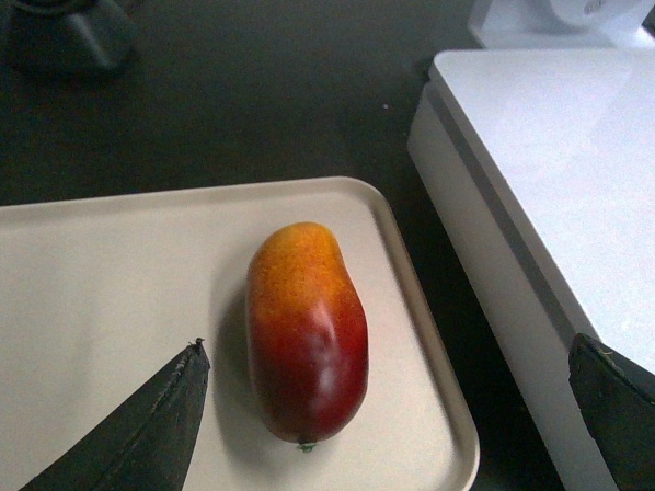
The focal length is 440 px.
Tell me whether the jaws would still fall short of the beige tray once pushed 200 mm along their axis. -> Nope
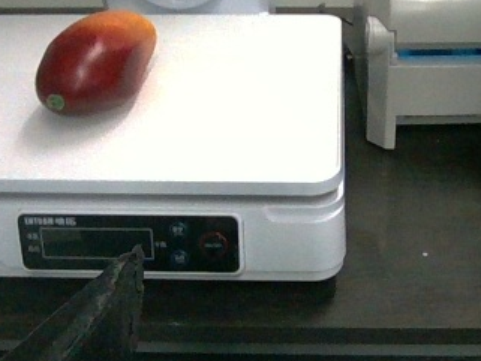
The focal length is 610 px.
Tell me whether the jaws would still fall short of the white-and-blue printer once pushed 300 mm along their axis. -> Yep
